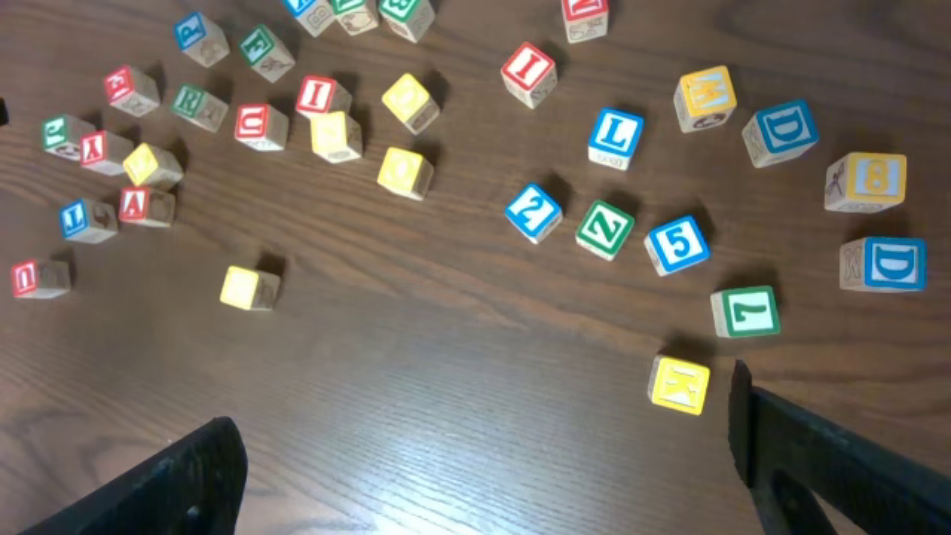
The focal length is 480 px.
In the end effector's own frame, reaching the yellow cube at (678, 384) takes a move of 13.0 cm right, 12.4 cm down and 17.4 cm forward.
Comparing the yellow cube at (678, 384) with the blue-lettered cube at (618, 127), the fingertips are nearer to the yellow cube.
